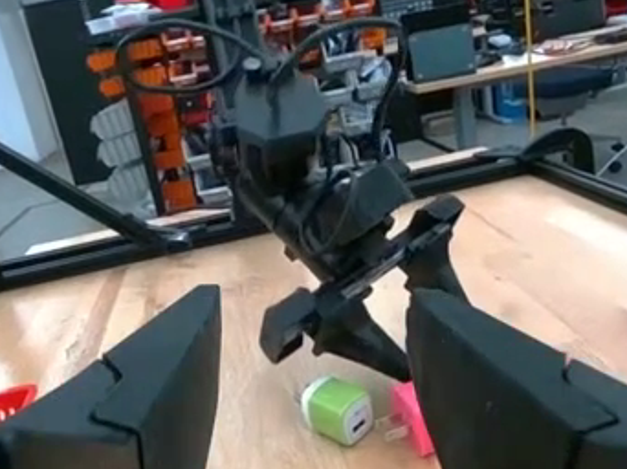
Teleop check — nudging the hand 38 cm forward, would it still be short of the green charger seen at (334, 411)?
no
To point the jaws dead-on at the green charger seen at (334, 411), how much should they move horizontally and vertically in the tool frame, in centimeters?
Move the gripper 3.7 cm to the right and 18.2 cm down.
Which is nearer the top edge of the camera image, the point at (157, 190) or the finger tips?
The point at (157, 190) is closer to the top edge than the finger tips.
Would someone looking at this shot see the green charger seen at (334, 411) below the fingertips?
Yes.
